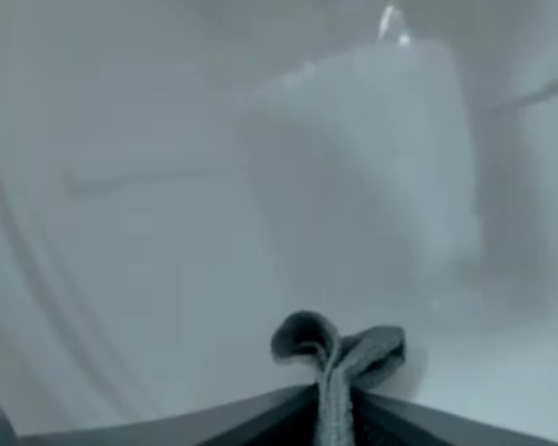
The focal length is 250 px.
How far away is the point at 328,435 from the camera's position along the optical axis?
7.0cm

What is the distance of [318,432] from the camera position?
7.4 cm

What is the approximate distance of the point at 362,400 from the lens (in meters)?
0.077

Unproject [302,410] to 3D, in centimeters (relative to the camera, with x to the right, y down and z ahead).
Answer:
(0.6, 7.0, 7.7)

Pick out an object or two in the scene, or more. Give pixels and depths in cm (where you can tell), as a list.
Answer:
- dark grey cloth (334, 384): 8.7 cm
- cabinet (139, 170)

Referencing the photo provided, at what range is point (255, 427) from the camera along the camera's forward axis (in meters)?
0.063

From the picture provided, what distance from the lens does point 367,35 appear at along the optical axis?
155 mm

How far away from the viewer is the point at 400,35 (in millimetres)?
147

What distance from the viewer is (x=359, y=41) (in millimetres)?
158

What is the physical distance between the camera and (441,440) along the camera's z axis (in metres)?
0.043

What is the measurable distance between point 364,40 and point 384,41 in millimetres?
14

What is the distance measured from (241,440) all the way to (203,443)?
11 mm

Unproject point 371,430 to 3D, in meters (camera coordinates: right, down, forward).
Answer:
(0.029, 0.073, 0.065)
